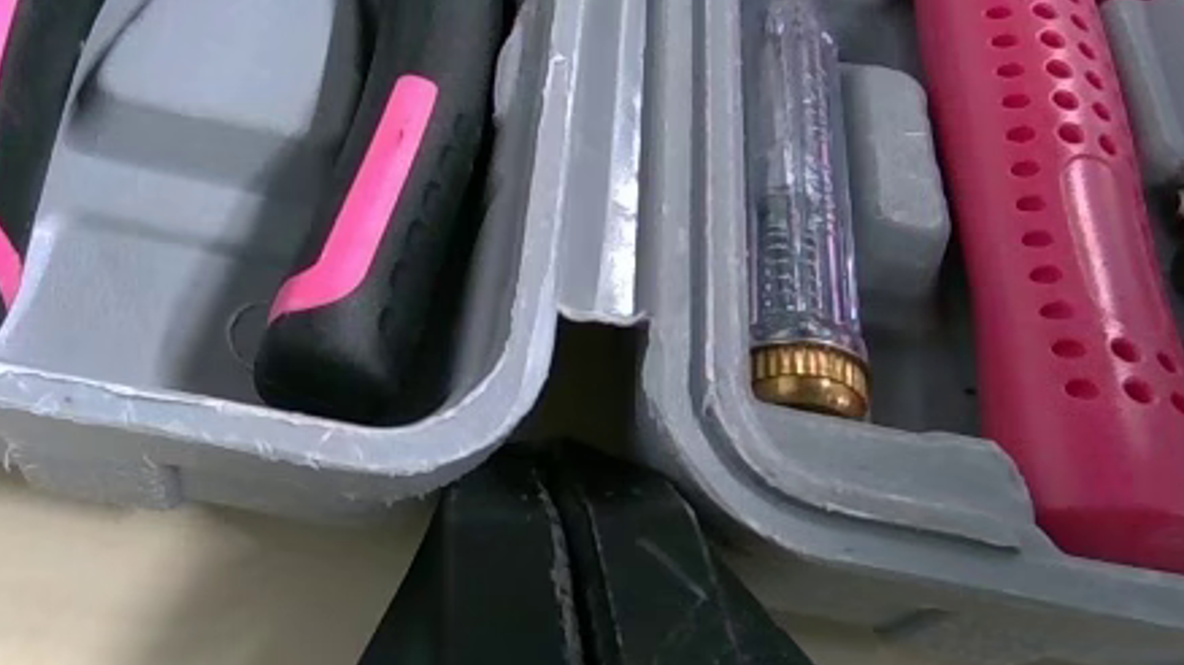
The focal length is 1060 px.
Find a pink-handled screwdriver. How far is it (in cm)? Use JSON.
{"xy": [1079, 212], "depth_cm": 10.0}
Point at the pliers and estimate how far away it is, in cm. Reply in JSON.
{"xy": [420, 55], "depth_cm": 9.5}
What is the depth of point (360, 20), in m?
0.11
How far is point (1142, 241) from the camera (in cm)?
10.0
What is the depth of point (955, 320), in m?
0.11
